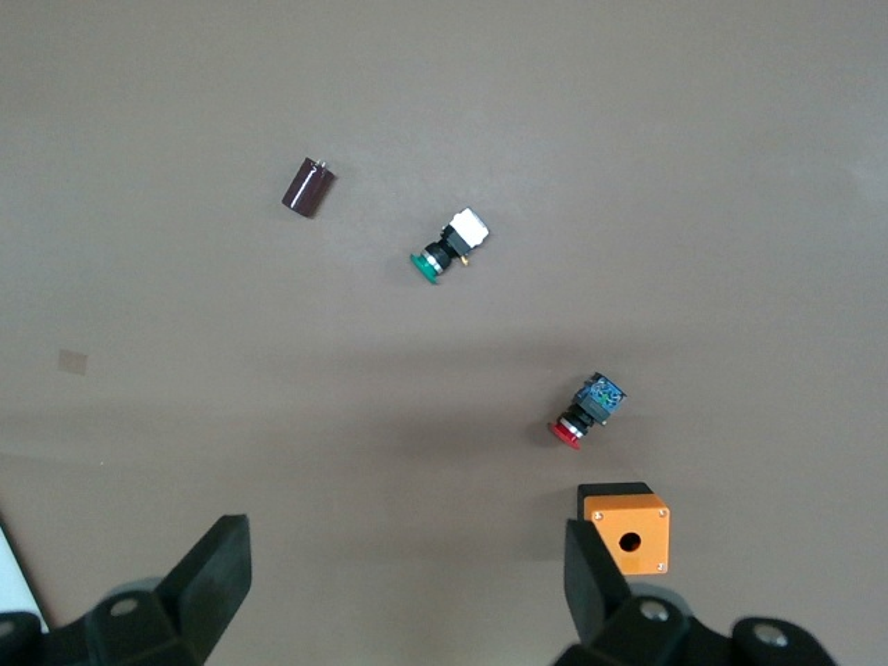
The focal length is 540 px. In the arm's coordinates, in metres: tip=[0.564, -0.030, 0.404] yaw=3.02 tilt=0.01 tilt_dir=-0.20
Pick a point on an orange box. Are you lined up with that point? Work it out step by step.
Orange box: pixel (630, 516)
Where the gripper would land: (439, 347)
Offset right in the image ~ 0.187 m
Offset up in the image ~ -0.163 m
Image right, in the arm's axes = (cos(yaw), sin(yaw)) = (cos(3.02), sin(3.02)) = (-0.993, 0.121)
Image up, in the arm's axes = (-sin(yaw), cos(yaw)) = (-0.121, -0.993)
Move = offset right * image right + offset up * image up = 0.187 * (-0.993, 0.121) + (-0.163) * (-0.121, -0.993) = (-0.166, 0.184) m
New position = tip + move = (0.564, -0.030) + (-0.166, 0.184) = (0.398, 0.154) m
Length of the move = sqrt((-0.166)**2 + 0.184**2) = 0.248 m
Lined up (within 0.02 m)? 0.248 >= 0.02, so no
